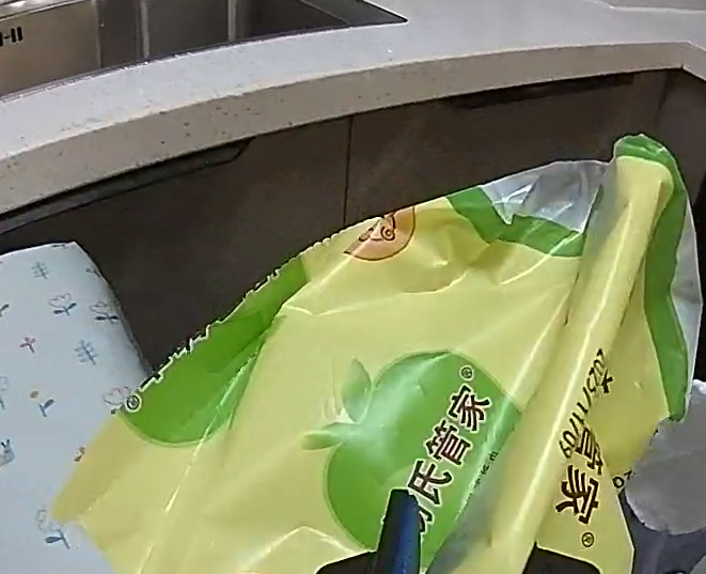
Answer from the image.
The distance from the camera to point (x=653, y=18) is 82 centimeters.
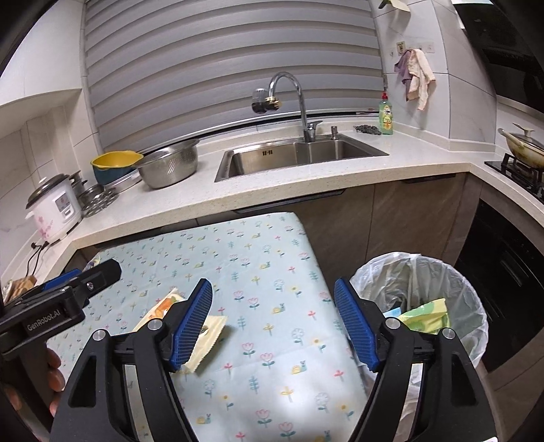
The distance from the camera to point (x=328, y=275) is 72 centimeters.
